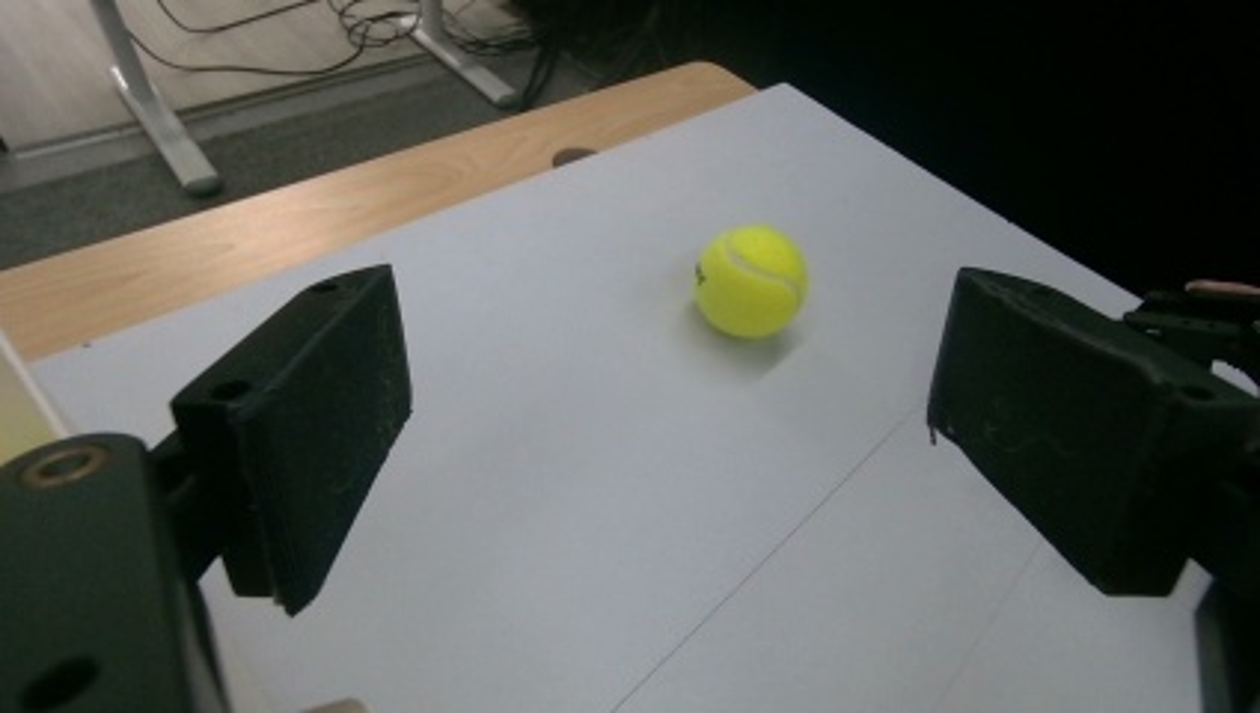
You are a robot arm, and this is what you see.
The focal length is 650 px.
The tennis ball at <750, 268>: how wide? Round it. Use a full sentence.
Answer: A gripper closing on the tennis ball at <750, 268> needs an opening of about 6 cm.
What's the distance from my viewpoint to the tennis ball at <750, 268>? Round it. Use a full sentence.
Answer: The z-distance from the camera to the tennis ball at <750, 268> is 36 cm.
